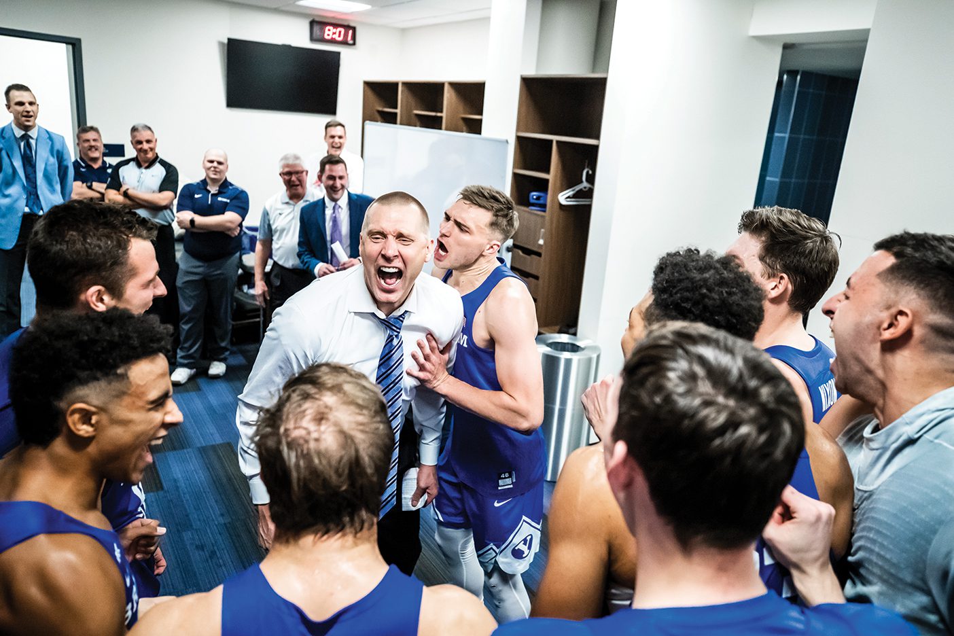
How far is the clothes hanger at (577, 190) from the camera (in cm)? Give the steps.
Edges: (591, 171), (560, 204)
Actual size ~ 30.2 cm
Size in pixels = sqrt((591 - 560)**2 + (204 - 171)**2) = 45 px
Focal length ~ 630 px
Distance from the camera = focal length * actual size / size in pixels = 630 * 30.2 / 45 = 422.8 cm
